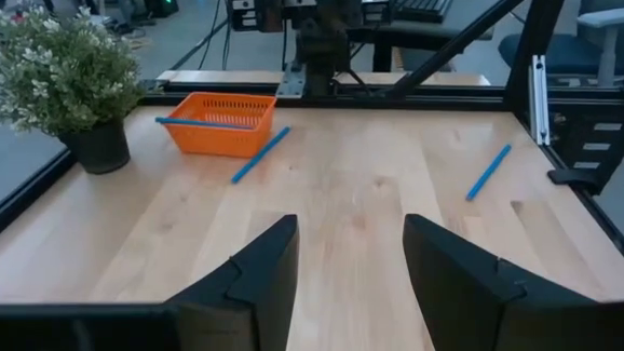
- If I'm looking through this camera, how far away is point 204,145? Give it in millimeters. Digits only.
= 545
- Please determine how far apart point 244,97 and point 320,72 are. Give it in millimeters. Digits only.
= 153
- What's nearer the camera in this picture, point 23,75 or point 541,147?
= point 23,75
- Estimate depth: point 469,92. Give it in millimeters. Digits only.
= 669
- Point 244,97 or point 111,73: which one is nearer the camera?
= point 111,73
